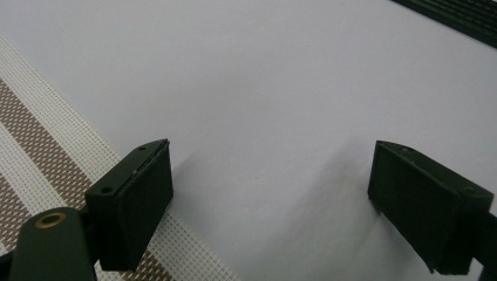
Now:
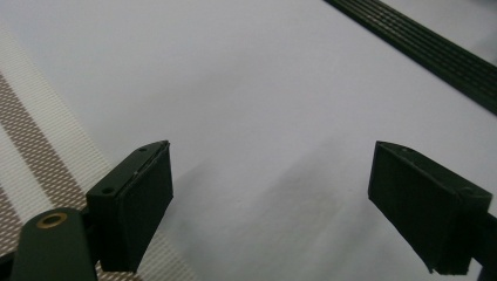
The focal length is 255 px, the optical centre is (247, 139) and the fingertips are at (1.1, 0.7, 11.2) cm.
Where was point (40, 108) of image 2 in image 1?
[42, 107]
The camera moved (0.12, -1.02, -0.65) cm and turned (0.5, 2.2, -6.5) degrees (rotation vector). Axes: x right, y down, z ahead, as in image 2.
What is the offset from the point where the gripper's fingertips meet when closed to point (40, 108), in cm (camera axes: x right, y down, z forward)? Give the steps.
Match in image 1: (42, 107)
Lens distortion: small
Without the rotation = (42, 107) rotated by (-0.5, -2.2, 6.5) degrees = (31, 84)
Shift in y = 84 - 108 = -24 px
Pixels from centre = 84 - 139 = -55 px
Depth = (focal length × move down - pixels from centre × move ahead) / shift = (255 × (-1.02) - (-55) × (-0.65)) / (-24) = (-260.1 - 35.75) / (-24) = -295.85 / (-24) = 12.3 cm
Right of the camera = (x - centre x) × depth / focal length = (40 - 247) × 12.3 / 255 = -10.0 cm
Down from the camera = (y - centre y) × depth / focal length = (108 - 139) × 12.3 / 255 = -1.5 cm
Offset = (right, down, depth) - fingertips = (-10.0, -1.5, 12.3) - (1.1, 0.7, 11.2) = (-11.1, -2.2, 1.1) cm
Would the fingertips close on that exact spot? no
